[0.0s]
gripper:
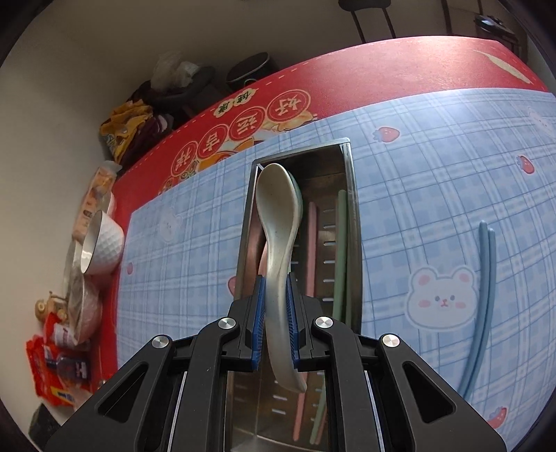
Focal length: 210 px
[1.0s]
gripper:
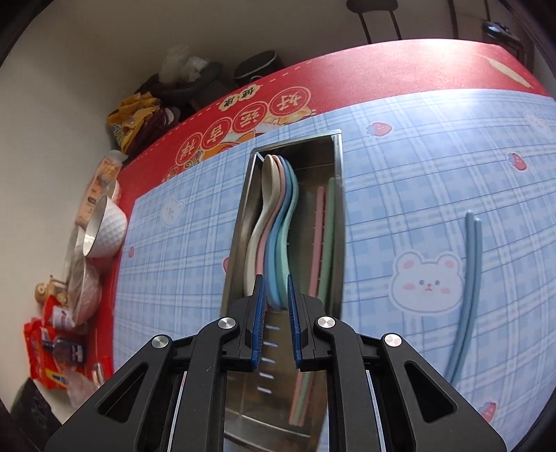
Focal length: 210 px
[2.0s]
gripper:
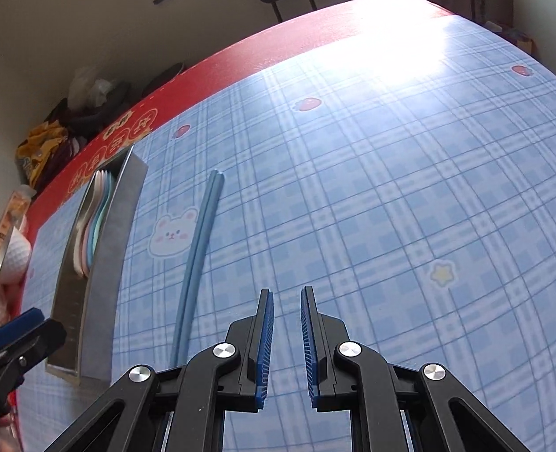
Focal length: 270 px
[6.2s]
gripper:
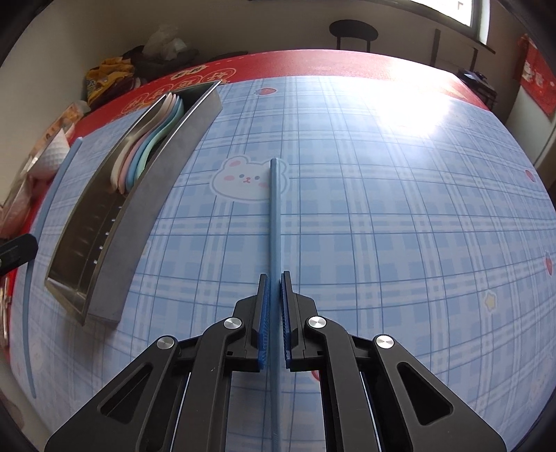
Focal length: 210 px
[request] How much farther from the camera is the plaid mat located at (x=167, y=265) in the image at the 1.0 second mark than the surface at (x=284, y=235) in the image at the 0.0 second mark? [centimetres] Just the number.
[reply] 14.5
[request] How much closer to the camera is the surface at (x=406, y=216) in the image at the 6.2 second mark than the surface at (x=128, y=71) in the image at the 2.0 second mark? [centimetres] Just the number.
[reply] 85.5
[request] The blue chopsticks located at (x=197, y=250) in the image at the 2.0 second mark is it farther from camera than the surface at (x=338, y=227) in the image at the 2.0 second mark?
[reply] Yes
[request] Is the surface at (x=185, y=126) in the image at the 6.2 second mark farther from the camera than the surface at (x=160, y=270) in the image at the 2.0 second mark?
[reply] No
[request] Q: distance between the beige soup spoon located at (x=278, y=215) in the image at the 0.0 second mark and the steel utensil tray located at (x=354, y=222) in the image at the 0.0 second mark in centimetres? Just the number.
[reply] 5.2
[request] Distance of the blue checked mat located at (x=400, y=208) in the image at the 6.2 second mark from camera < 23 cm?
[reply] Yes
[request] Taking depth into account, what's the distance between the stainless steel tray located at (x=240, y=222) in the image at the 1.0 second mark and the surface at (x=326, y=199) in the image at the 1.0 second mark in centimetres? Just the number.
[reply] 8.5
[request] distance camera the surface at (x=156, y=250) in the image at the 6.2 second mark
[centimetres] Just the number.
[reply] 15.2
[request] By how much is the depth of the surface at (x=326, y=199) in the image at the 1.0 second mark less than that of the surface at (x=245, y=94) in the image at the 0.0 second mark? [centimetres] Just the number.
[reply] 15.8
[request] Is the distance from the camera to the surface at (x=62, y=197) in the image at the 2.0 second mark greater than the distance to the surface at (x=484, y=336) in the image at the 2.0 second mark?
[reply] Yes
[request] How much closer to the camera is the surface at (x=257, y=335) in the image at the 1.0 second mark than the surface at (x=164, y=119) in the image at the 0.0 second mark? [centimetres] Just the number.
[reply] 60.5
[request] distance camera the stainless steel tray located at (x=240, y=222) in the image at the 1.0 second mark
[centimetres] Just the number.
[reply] 18.9
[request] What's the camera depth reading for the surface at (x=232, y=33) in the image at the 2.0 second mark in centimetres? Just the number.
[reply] 97.9
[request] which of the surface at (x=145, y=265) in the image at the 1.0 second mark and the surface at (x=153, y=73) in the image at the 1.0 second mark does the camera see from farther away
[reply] surface at (x=153, y=73) in the image at the 1.0 second mark
